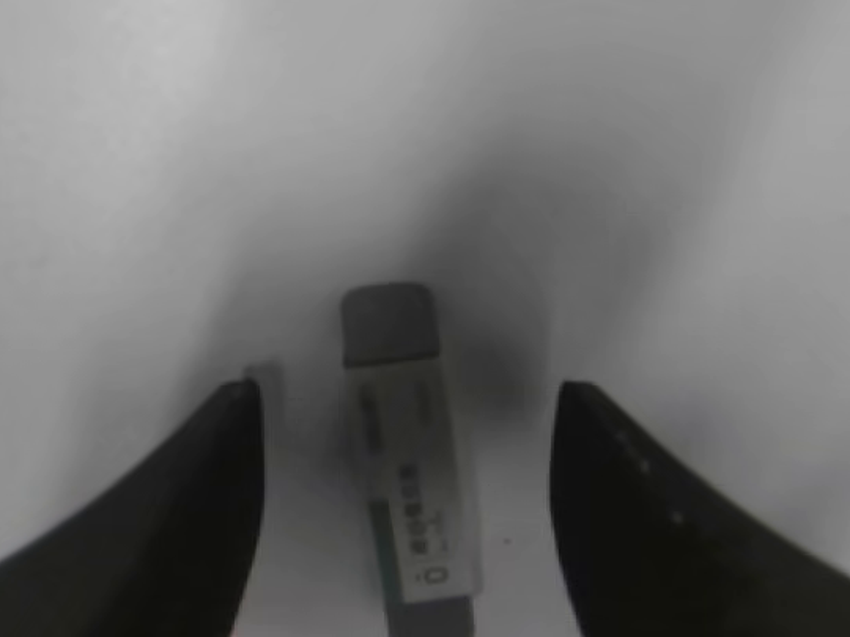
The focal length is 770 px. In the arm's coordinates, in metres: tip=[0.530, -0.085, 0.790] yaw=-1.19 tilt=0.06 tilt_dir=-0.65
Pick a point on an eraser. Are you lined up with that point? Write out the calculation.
Eraser: pixel (408, 482)
Spot straight below the gripper: (407, 461)
Error right in the picture ≈ -0.001 m
Error up in the picture ≈ 0.004 m
Picture right, in the arm's axes = (cos(yaw), sin(yaw)) = (cos(-1.19), sin(-1.19)) = (0.372, -0.928)
Picture up, in the arm's axes = (-sin(yaw), cos(yaw)) = (0.928, 0.372)
Move = error right × picture right + error up × picture up = -0.001 × (0.372, -0.928) + 0.004 × (0.928, 0.372) = (0.003, 0.002) m
Target = tip + move = (0.530, -0.085) + (0.003, 0.002) = (0.533, -0.083) m
Distance to move = √(0.003² + 0.002²) = 0.004 m
Lined up (within 0.02 m)? 0.004 < 0.02, so yes
